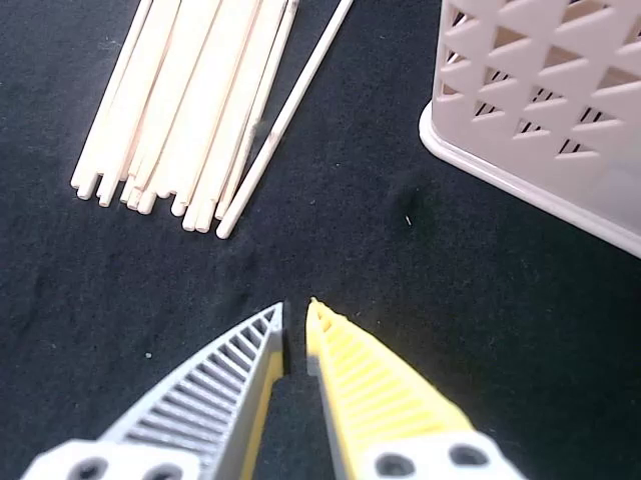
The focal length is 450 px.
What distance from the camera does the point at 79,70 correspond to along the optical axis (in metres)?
0.239

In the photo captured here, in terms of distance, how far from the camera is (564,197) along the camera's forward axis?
0.171 metres

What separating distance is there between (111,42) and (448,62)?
18.2 cm

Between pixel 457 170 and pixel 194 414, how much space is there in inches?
5.63

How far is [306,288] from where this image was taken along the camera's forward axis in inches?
6.93

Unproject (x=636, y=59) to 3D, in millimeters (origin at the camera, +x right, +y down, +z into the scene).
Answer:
(77, -41, 107)

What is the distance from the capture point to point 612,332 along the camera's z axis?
0.510ft

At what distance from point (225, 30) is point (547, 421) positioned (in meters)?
0.220

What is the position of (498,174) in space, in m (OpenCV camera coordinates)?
(0.074, -0.023, 0.180)

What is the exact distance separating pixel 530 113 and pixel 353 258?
0.258ft

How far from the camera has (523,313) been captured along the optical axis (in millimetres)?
162

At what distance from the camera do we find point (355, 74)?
0.212m

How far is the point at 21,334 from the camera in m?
0.186

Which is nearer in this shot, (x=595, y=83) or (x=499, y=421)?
(x=595, y=83)

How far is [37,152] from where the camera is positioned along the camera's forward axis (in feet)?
0.727

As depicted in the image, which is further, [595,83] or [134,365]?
[134,365]

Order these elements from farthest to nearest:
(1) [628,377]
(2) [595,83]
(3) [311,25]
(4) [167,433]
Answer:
(3) [311,25], (1) [628,377], (2) [595,83], (4) [167,433]

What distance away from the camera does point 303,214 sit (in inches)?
7.41

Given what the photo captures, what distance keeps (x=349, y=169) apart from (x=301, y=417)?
100mm

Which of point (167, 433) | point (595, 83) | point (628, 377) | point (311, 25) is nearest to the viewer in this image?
point (167, 433)

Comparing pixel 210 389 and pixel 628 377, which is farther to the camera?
pixel 628 377

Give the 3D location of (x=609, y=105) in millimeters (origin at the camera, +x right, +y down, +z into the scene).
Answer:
(81, -35, 123)

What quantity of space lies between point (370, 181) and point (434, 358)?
0.074 meters
